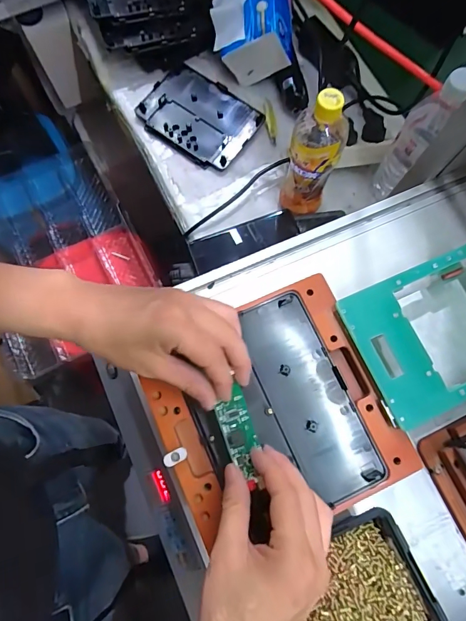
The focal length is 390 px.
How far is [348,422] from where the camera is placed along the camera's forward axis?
1.155ft

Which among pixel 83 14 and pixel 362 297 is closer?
pixel 362 297

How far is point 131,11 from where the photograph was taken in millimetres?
625

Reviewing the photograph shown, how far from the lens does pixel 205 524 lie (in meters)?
0.328

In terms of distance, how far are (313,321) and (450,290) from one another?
0.171 m

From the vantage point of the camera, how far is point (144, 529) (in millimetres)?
1191

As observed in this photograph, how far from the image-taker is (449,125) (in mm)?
421

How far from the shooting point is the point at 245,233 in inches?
23.39

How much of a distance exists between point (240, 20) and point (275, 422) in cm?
61.2

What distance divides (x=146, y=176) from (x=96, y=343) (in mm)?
801

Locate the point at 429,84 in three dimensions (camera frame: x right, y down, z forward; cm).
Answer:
(25.2, -29.0, 50.4)

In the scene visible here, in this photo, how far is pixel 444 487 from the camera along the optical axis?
0.395 m

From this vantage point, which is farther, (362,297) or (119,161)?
(119,161)

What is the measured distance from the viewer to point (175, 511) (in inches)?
15.84

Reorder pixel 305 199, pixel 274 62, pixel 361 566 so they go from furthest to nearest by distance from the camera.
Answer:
1. pixel 274 62
2. pixel 305 199
3. pixel 361 566

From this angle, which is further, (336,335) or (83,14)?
(83,14)

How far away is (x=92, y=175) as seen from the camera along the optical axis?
101.5cm

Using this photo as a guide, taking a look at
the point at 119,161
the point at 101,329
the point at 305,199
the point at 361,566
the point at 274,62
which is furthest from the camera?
the point at 119,161

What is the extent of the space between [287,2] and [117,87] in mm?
314

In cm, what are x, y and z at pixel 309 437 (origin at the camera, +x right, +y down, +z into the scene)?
(6.8, 11.4, 35.3)

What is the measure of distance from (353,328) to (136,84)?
1.943ft

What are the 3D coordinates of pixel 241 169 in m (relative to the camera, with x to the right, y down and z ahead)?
(0.014, -0.232, 0.643)

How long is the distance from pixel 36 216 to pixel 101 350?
2.619 feet
